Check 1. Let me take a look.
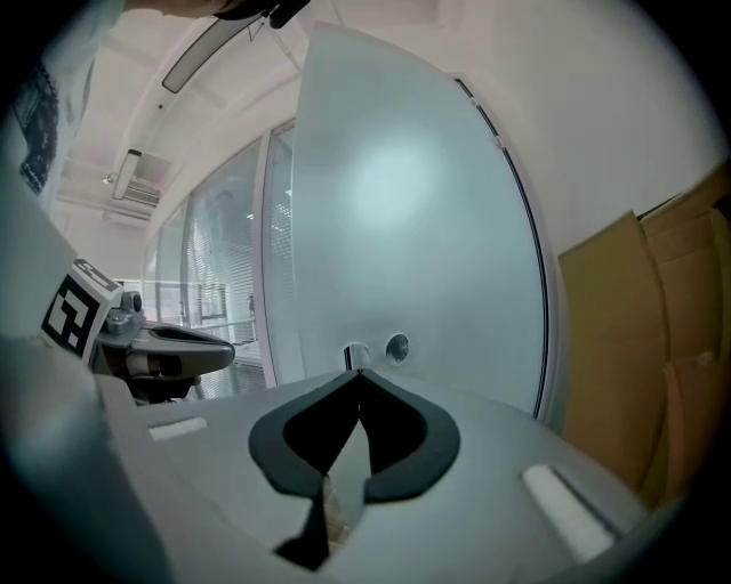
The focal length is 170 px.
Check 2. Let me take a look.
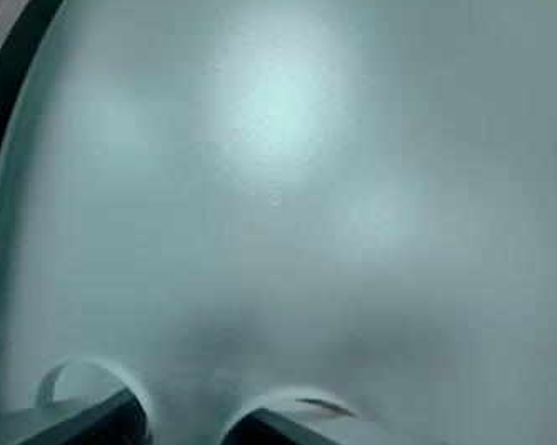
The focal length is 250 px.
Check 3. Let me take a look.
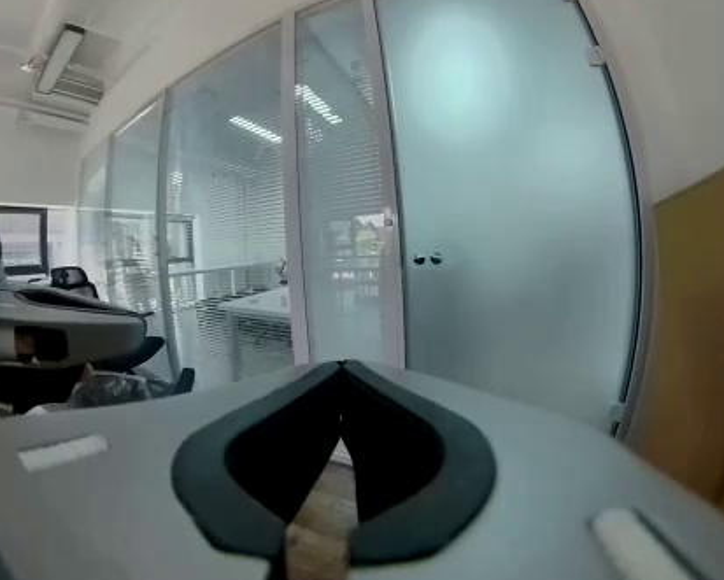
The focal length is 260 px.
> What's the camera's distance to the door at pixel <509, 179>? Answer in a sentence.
The door at pixel <509, 179> lies at roughly 30.1 inches from the camera.
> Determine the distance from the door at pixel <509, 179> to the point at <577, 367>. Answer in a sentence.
The actual distance between the door at pixel <509, 179> and the point at <577, 367> is close to 27.6 inches.
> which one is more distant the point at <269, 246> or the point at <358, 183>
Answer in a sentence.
Comparing the point at <358, 183> and the point at <269, 246>, the more distant object is the point at <269, 246>.
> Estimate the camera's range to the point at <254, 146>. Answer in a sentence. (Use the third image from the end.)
Along the camera's viewing axis, the point at <254, 146> is 34.5 inches out.
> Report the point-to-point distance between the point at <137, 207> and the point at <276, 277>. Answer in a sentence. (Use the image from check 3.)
The distance separating the point at <137, 207> and the point at <276, 277> is roughly 54.1 inches.
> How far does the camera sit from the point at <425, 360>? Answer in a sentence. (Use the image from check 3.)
The estimated depth of the point at <425, 360> from the camera is 39.3 inches.
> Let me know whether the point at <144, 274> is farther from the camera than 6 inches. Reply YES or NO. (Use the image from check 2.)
NO
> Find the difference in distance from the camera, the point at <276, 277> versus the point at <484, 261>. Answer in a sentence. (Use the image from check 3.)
Compared with the point at <484, 261>, the point at <276, 277> is farther from the lens by 10.8 inches.
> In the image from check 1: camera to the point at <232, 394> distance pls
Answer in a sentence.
The point at <232, 394> is at a depth of 35.9 inches.
